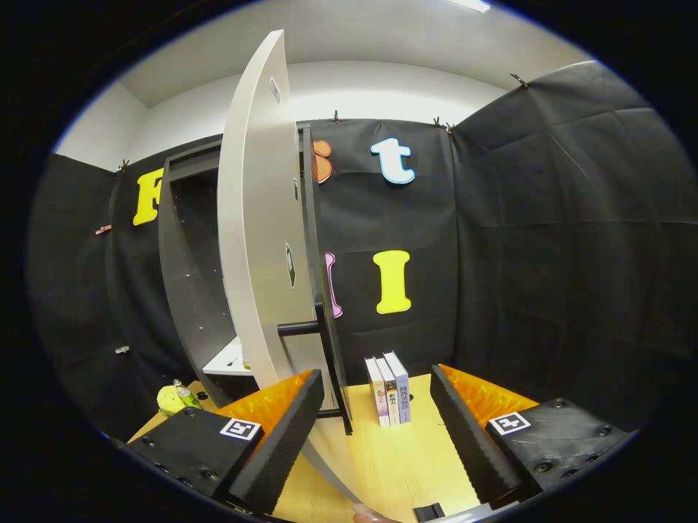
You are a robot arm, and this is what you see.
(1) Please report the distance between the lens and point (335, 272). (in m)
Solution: 1.003 m
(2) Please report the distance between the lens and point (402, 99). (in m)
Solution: 1.008 m
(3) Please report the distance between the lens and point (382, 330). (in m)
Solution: 1.041 m
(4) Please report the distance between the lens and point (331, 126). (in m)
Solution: 0.980 m
